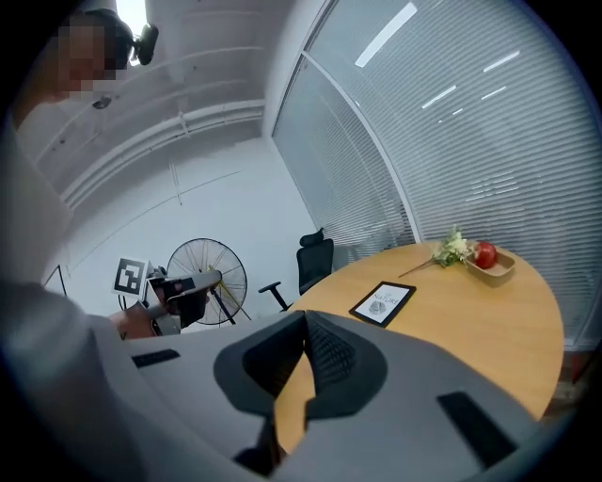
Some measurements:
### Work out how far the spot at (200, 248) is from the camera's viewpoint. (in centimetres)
103.9 cm

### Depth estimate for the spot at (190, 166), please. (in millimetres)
1395 mm

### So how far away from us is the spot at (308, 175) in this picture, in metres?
1.338 m

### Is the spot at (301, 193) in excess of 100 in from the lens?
No

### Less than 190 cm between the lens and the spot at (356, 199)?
Yes

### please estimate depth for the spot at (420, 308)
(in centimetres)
31.8 cm

